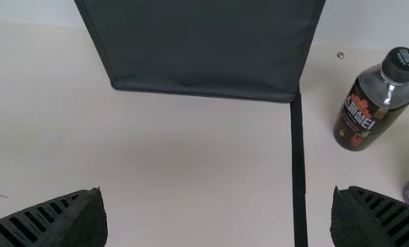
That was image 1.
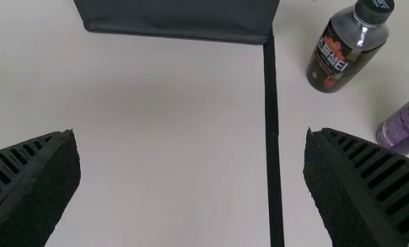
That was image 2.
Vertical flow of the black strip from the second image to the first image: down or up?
down
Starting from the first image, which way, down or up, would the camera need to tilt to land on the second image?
down
